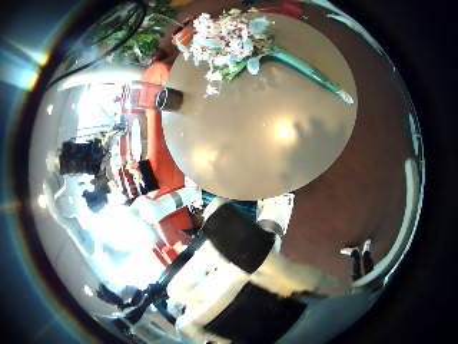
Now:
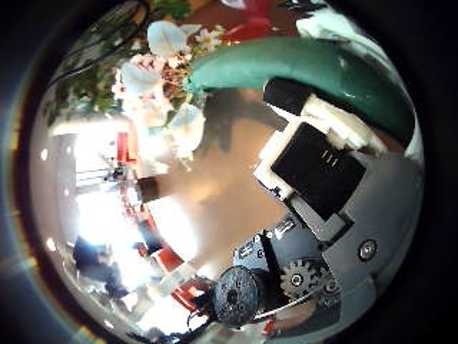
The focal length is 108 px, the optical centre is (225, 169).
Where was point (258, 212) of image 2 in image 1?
[281, 92]
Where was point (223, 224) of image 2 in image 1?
[250, 106]
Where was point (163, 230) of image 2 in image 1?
[175, 144]
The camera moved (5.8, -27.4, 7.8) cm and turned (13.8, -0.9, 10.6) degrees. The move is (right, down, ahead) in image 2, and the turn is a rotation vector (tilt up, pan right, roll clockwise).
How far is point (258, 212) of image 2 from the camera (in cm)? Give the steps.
Match in image 1: (281, 92)
Lens distortion: too large to triangulate
Depth by eye ≈ 21.4 cm
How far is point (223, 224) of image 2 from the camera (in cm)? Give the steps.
Match in image 1: (250, 106)
Lens distortion: too large to triangulate
Depth by eye ≈ 26.5 cm
